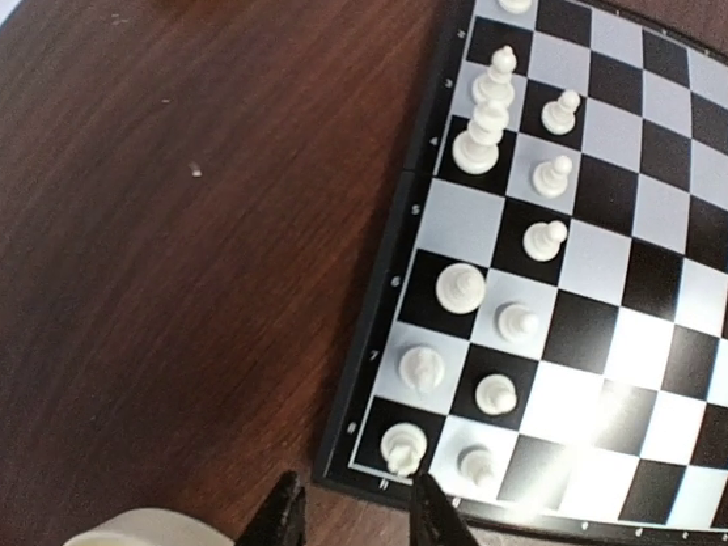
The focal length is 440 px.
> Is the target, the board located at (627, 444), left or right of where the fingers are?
right
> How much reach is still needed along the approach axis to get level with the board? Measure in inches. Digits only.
1.9
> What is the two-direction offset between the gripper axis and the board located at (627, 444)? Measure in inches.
right 4.7 and down 2.0
